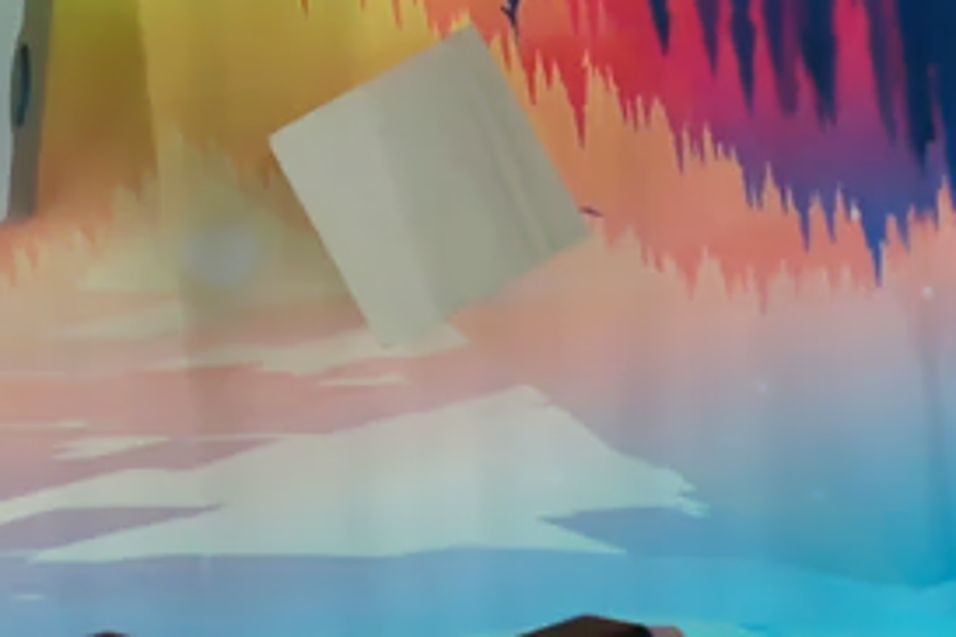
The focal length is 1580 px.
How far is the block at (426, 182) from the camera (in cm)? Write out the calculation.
True span ~ 6.0 cm
Edges: (370, 83), (491, 296)
Span in pixels = sqrt((491 - 370)**2 + (296 - 83)**2) = 245 px
Distance = focal length * true span / span in pixels = 1580 * 6.0 / 245 = 38.7 cm
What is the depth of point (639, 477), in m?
0.445
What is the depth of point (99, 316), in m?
0.441
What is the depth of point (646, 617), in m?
0.446
